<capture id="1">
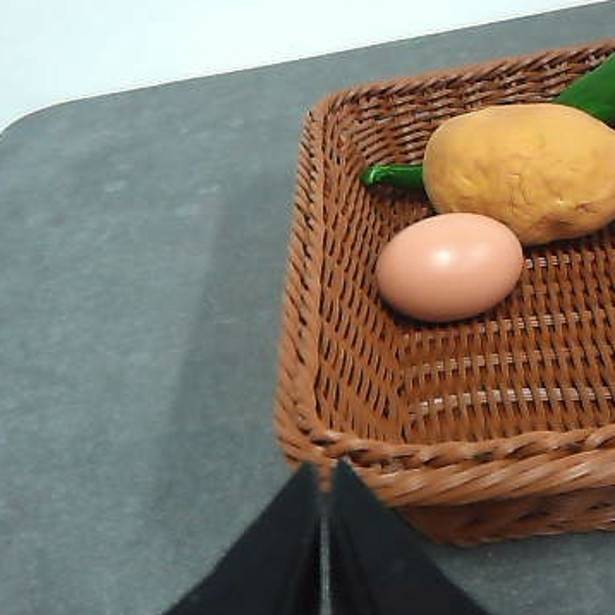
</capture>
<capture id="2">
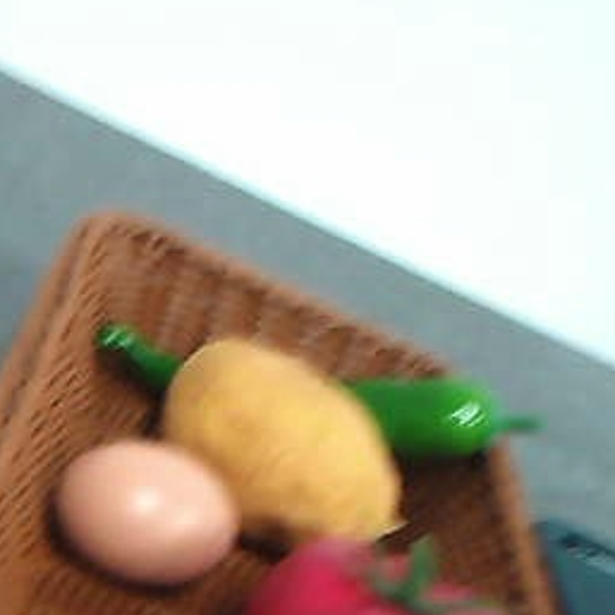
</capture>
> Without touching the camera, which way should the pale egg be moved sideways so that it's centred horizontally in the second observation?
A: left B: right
B: right
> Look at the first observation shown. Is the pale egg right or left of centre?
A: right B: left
A: right
